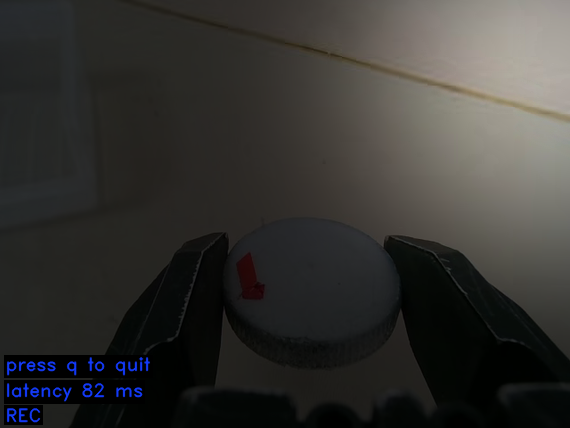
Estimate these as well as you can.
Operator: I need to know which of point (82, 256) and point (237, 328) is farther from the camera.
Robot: Point (82, 256)
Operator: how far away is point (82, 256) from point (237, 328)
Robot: 9.1 cm
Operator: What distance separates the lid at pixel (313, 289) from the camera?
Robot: 8.3 cm
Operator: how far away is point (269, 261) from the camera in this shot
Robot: 9.0 cm
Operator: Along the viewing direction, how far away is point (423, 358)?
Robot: 7.9 cm
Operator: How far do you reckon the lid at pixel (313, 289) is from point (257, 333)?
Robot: 1.6 cm
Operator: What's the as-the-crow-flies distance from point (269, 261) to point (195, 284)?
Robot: 2.5 cm
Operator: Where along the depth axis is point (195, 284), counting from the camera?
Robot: 6.8 cm
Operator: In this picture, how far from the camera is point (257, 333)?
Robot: 7.5 cm
